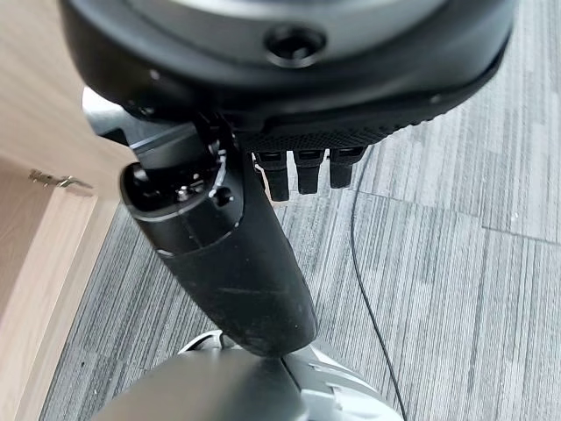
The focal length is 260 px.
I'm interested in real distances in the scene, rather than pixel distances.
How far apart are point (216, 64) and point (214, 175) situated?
0.082ft

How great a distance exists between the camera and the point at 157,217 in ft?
0.20

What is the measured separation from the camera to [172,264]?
7.2cm

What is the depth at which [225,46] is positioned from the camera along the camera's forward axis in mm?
42

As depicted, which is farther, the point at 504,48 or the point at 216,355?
the point at 216,355

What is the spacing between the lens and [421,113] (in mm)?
59

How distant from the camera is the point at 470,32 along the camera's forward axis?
4.5cm

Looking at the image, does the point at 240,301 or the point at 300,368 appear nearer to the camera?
the point at 240,301

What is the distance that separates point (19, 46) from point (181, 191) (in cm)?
17.0

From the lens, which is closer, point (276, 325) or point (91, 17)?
point (91, 17)

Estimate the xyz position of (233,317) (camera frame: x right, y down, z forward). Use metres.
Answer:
(-0.015, 0.032, 0.088)

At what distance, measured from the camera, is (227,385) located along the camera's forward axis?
13.6cm

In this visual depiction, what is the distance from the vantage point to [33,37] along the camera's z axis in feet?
0.46

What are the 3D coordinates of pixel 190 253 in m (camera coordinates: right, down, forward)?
(-0.023, 0.009, 0.068)

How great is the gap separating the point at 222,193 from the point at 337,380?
0.13m

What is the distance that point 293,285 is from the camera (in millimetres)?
101

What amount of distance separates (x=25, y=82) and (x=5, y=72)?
1.2cm

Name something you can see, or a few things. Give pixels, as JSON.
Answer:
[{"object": "grey carpet", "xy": [438, 263]}]
